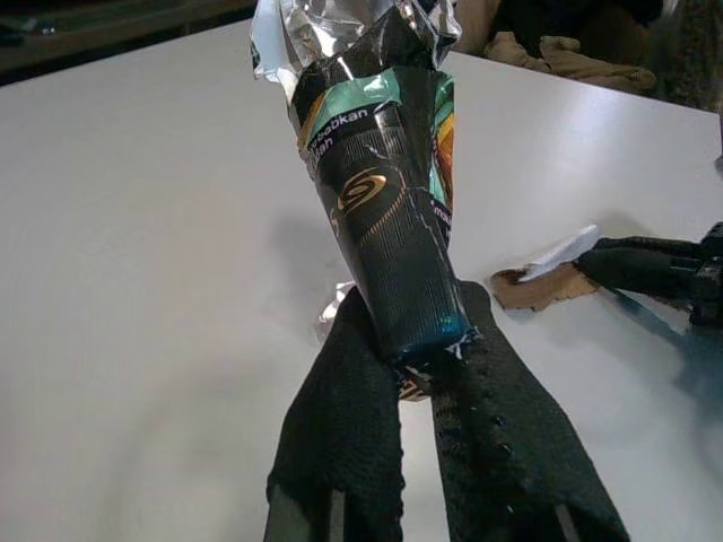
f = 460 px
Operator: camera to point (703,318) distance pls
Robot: Close to 26.0 cm.
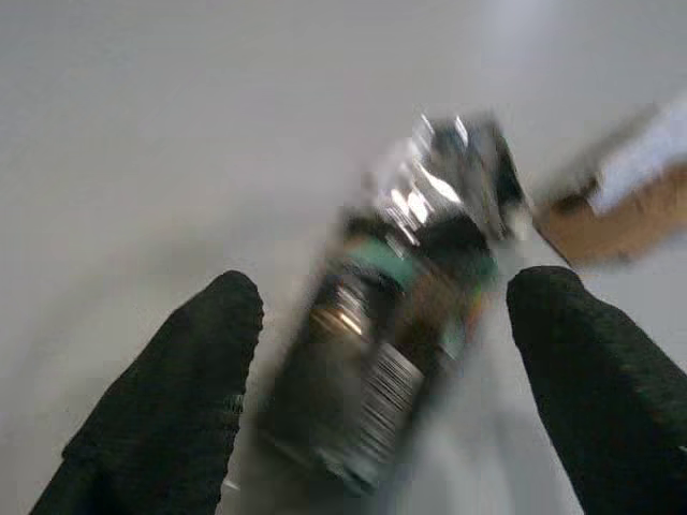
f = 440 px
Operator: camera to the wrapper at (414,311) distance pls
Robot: Close to 12.8 cm.
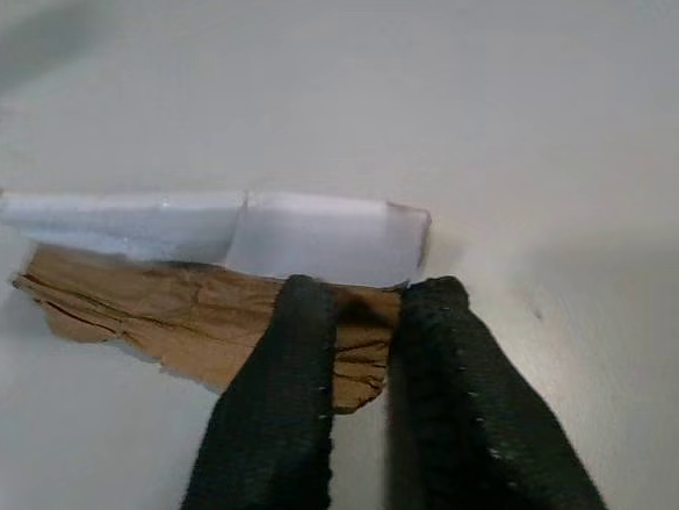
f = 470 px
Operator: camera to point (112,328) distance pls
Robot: Close to 11.7 cm.
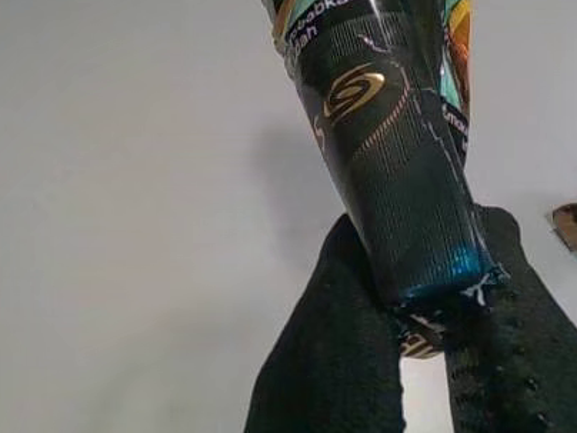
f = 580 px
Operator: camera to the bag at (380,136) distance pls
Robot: Close to 8.2 cm.
